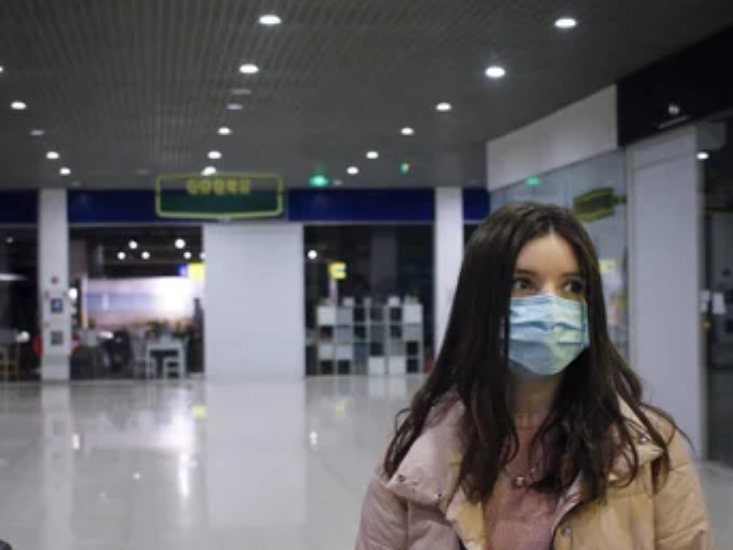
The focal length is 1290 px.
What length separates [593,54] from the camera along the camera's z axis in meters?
11.4

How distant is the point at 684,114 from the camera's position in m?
11.1

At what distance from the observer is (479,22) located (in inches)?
400

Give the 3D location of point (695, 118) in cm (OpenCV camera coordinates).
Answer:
(278, -132, 1098)

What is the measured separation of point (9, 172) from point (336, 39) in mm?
11471

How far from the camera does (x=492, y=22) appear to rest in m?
10.2

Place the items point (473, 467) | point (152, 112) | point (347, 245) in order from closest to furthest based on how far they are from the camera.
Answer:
point (473, 467)
point (152, 112)
point (347, 245)

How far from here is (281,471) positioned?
10501mm

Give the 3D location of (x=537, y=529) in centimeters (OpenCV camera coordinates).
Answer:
(25, 37, 187)

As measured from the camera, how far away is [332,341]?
25265 millimetres

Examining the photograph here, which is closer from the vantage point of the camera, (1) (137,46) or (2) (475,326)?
(2) (475,326)

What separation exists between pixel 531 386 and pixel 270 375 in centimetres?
2287

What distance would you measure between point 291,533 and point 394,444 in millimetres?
5595

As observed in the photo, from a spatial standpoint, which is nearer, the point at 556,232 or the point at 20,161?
the point at 556,232

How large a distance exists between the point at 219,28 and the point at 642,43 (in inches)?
141

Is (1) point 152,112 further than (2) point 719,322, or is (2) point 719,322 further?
(1) point 152,112

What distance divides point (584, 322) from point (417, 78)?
10.8 meters

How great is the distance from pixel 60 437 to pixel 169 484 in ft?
13.8

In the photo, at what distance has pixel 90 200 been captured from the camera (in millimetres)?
24064

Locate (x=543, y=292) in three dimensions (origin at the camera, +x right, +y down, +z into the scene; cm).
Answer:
(27, 3, 197)

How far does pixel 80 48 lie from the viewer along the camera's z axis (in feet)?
35.6

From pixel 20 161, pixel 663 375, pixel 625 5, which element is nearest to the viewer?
pixel 625 5

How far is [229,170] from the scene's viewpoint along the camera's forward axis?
20.4 metres
